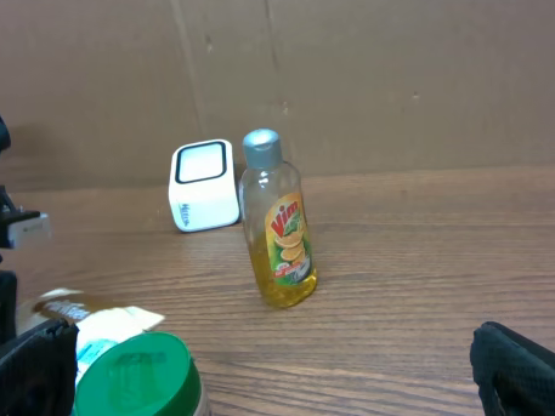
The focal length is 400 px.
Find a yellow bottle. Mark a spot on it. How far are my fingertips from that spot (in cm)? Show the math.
Where the fingertips would meet: pixel (283, 340), depth ≈ 9.5 cm
Yellow bottle: pixel (270, 186), depth ≈ 33.0 cm
Forward = object depth - fingertip depth = 33.0 - 9.5 = 23.5 cm
Right of the fingertips ≈ -1.1 cm
Down from the fingertips ≈ -4.3 cm
Distance = √(forward² + right² + down²) = √(23.5² + (-1.1)² + (-4.3)²) = 23.9 cm
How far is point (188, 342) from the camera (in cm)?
35.1
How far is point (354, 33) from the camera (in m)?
0.532
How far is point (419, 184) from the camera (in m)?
0.551
